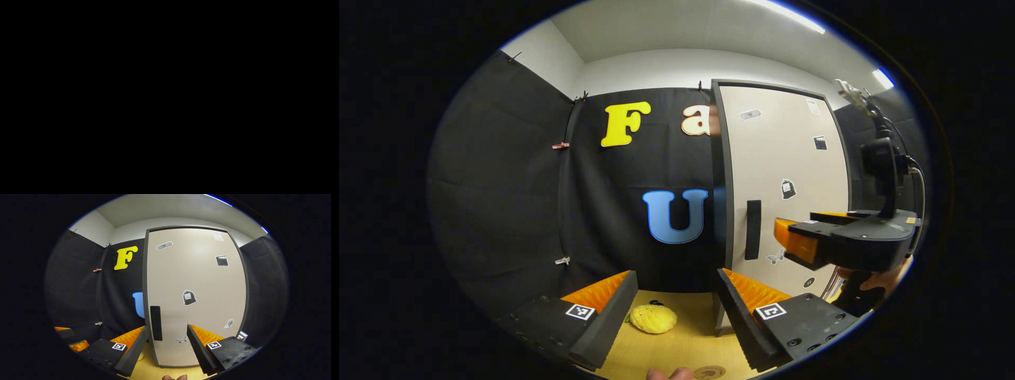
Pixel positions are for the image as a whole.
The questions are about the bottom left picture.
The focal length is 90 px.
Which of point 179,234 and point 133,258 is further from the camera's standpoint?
point 133,258

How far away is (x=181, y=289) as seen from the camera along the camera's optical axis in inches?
10.19

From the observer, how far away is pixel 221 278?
22.9 cm

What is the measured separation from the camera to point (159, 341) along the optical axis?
0.875 ft

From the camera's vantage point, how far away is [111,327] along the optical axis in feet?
2.206

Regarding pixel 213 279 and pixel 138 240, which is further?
pixel 138 240

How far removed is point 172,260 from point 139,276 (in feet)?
1.968

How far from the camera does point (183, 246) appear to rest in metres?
0.259

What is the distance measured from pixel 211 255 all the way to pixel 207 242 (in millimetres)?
68

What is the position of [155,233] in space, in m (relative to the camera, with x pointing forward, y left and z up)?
(0.285, 0.048, 0.273)

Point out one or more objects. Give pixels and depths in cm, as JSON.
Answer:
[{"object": "handle", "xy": [156, 323], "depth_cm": 26.3}]

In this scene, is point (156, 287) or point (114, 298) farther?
point (114, 298)

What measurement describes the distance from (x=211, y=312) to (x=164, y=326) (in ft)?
0.569

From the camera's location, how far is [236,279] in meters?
0.215

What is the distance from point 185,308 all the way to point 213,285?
0.408 ft

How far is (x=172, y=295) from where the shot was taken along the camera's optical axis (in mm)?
264

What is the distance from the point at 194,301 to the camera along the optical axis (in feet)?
0.818

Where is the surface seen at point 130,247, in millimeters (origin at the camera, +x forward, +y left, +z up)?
(815, 422, 567)
